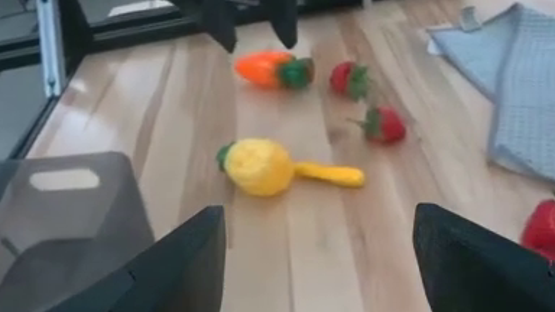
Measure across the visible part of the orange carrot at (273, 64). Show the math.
Physical span ≈ 3.9 cm
Edge pixels: (272, 87), (275, 51)
Span in the image = √((275 − 272)² + (87 − 51)²) = 36 px
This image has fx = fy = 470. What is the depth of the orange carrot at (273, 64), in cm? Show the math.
Distance from the camera = focal length × physical span ÷ span in the image = 470 × 3.9 ÷ 36 = 50.9 cm
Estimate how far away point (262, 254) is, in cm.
34.3
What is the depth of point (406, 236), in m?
0.333
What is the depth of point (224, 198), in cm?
39.7
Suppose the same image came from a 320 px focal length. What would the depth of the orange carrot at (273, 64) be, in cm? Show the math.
Distance from the camera = focal length × physical span ÷ span in the image = 320 × 3.9 ÷ 36 = 34.7 cm
